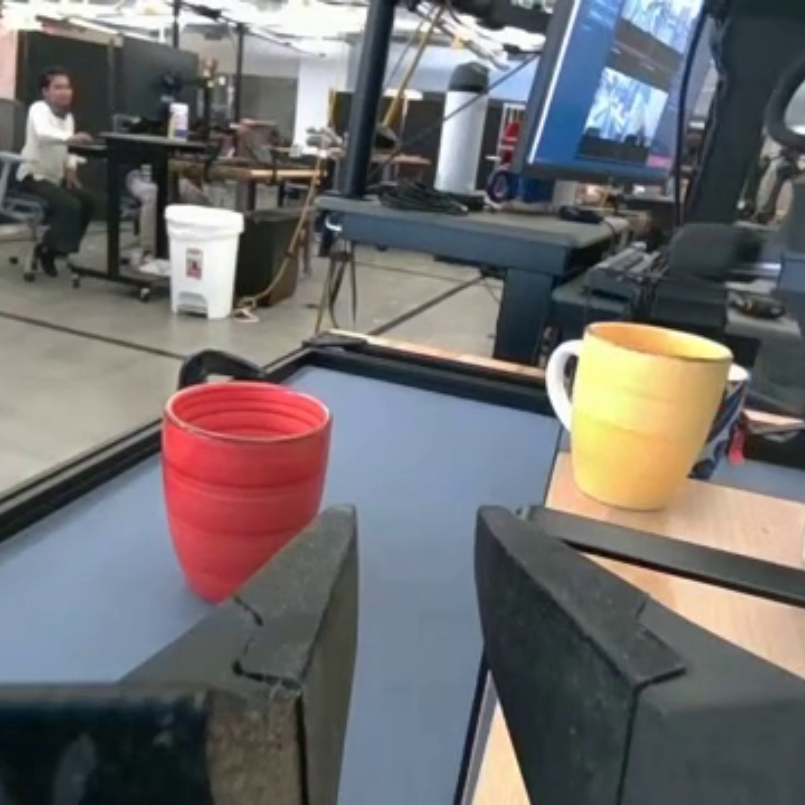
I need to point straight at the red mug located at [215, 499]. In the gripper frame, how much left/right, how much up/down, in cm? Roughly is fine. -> In the gripper frame, pointing the fingers straight at the red mug located at [215, 499] calls for a shift of 8 cm left and 11 cm down.
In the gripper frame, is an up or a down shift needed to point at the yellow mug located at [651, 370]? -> In the end effector's frame, pointing straight at the yellow mug located at [651, 370] requires the gripper to move down.
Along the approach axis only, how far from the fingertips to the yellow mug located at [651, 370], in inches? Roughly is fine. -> The yellow mug located at [651, 370] lies ahead of the gripper tips, along the gripper axis, by 12 in.
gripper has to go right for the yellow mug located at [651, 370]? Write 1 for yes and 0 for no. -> 1
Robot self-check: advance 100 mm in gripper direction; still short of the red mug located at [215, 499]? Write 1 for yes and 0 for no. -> 1
